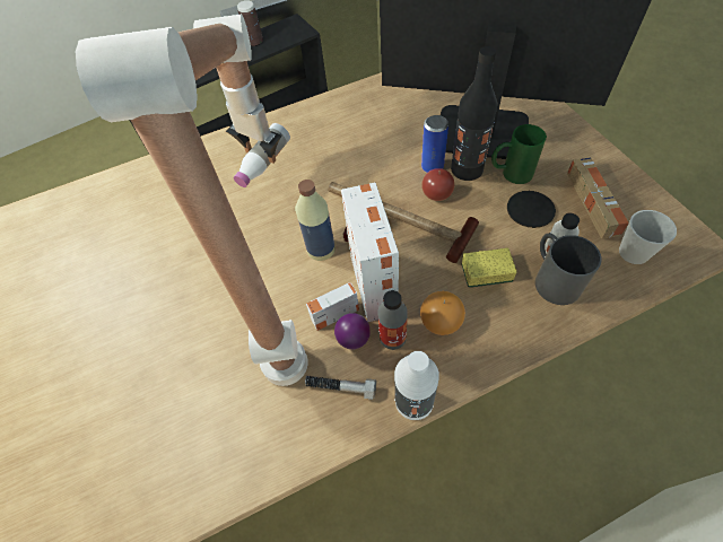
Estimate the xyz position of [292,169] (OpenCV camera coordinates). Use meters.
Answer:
(-0.170, -0.247, 1.154)

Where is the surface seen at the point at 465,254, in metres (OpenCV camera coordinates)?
(0.209, -0.033, 0.943)

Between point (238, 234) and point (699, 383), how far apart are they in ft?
5.988

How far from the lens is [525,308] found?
91.3 centimetres

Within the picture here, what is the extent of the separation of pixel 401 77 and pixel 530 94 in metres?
0.293

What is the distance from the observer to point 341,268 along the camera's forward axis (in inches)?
38.98

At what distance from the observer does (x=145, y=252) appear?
1.046 m

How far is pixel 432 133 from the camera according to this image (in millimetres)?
1014

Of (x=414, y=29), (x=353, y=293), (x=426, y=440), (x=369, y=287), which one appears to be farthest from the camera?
(x=426, y=440)

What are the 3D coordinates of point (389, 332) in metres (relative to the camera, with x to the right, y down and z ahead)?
(0.048, 0.107, 0.822)

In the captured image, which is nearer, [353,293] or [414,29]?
[353,293]

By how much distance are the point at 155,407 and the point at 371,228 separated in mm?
508

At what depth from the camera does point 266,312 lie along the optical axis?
0.680 m

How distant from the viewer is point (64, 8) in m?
2.279

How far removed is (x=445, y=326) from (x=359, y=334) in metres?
0.154

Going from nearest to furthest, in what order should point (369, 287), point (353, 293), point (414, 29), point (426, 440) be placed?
point (369, 287)
point (353, 293)
point (414, 29)
point (426, 440)

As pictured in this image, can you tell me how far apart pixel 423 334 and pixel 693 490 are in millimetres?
922

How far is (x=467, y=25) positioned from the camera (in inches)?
37.86

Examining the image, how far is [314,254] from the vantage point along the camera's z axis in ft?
3.237

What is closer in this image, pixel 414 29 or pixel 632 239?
pixel 632 239

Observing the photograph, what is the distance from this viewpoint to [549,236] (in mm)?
894

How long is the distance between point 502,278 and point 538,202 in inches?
9.21

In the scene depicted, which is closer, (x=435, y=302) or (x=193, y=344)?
(x=435, y=302)
